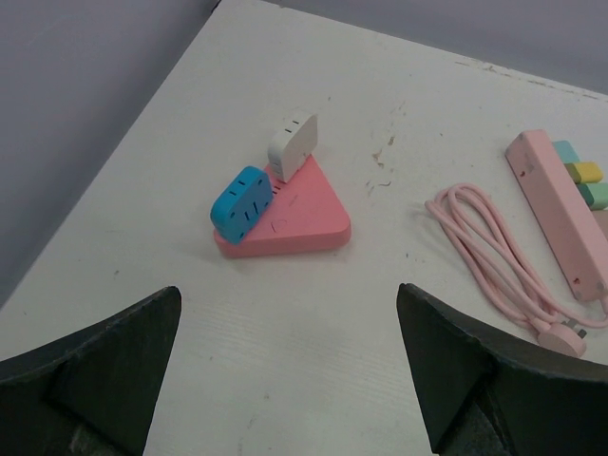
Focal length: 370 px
If this image were a map with north pointing down, which of the white plug at pixel column 294, row 142 or the pink triangular socket would lie further north?
the pink triangular socket
To nudge the blue plug at pixel column 245, row 199 with the gripper, which way should the gripper head, left or right, from the camera's view?
left
